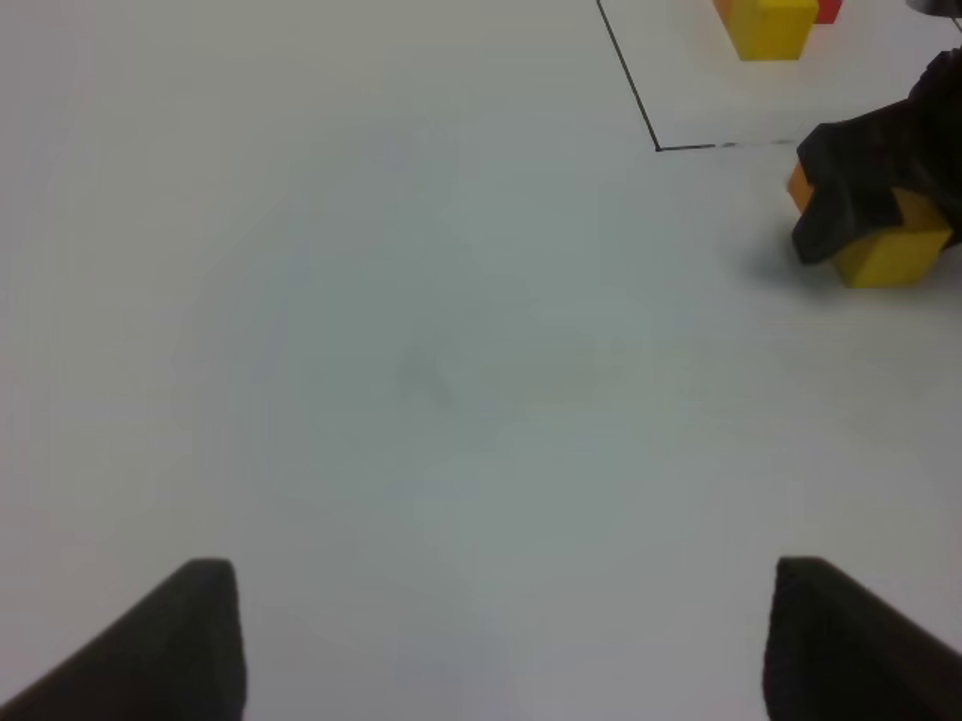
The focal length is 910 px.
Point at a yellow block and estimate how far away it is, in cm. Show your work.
Position in the image: (767, 29)
Opposite edges: (728, 30), (809, 30)
Apparent span = 809 − 728 = 81 px
Actual span ≈ 5.1 cm
Distance = focal length × actual span / apparent span = 910 × 5.1 / 81 = 57.3 cm
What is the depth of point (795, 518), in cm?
40.0
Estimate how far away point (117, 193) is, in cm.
50.3
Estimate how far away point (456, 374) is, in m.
0.439
